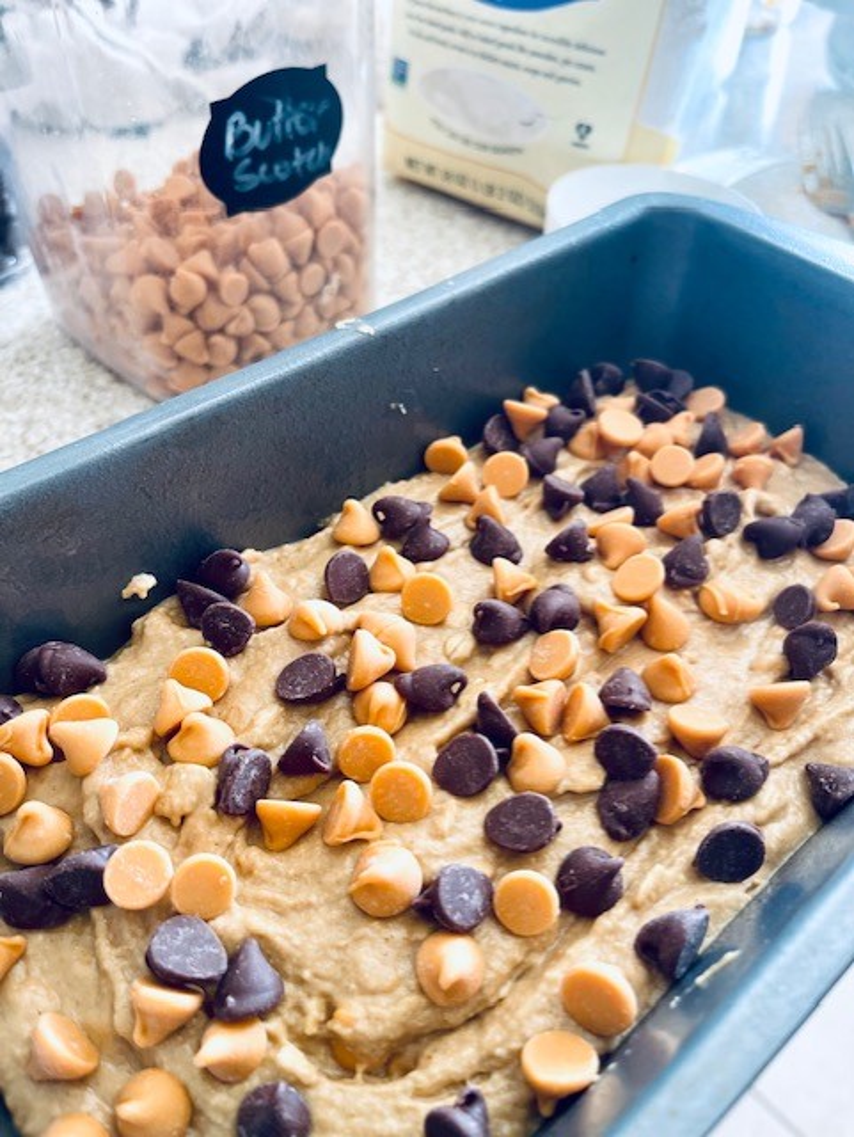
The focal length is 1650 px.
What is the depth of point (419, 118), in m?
0.335
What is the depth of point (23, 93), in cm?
25.8
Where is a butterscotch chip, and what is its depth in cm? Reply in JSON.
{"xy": [386, 880], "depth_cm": 21.4}
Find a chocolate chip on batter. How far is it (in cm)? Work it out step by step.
Location: (247, 986)
Edge pixels: (231, 1022), (260, 946)
Apparent size = √((260 - 231)² + (1022 - 946)²) = 81 px
True size ≈ 1.0 cm
Depth = focal length · true size / apparent size = 1650 · 1.0 / 81 = 20.4 cm
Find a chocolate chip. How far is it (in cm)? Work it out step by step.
Location: (59, 668)
Edge pixels: (16, 670), (105, 668)
Apparent size = √((105 - 16)² + (670 - 668)²) = 89 px
True size ≈ 1.3 cm
Depth = focal length · true size / apparent size = 1650 · 1.3 / 89 = 24.1 cm
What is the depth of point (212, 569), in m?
0.251
